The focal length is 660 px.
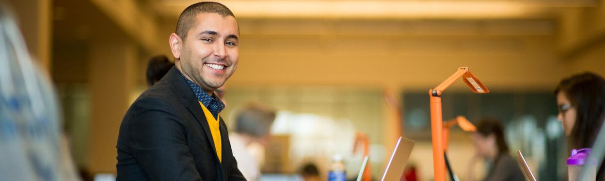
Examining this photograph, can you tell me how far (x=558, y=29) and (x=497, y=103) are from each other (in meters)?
2.08

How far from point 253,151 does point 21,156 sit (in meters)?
4.36

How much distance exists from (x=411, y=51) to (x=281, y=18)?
302 cm

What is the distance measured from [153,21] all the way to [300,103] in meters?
3.71

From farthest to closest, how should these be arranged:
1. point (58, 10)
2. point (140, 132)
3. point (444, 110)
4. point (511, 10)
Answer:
point (444, 110), point (511, 10), point (58, 10), point (140, 132)

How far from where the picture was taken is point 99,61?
479 inches

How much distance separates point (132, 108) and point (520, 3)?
10.9 metres

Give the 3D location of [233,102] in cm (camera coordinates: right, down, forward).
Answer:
(-155, 28, 1488)

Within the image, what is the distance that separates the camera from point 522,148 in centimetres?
1519

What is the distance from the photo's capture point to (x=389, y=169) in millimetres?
1897

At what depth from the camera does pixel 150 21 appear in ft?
43.7

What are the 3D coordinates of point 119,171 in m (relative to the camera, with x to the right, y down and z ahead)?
(-0.46, 0.21, 1.69)

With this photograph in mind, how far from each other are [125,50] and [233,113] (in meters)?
3.39

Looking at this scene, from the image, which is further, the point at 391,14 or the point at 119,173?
the point at 391,14

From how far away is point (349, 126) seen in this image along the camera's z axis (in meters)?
15.2

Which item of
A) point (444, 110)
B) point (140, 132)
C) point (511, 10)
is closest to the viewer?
point (140, 132)

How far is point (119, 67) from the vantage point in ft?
40.0

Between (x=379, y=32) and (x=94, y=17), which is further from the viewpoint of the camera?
(x=379, y=32)

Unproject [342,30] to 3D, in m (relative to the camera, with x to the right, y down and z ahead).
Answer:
(0.86, -1.29, 14.20)

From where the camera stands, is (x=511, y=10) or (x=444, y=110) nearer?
(x=511, y=10)

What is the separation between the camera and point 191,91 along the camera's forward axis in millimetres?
1808

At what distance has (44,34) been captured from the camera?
7.35 m

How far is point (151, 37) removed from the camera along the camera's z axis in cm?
1347
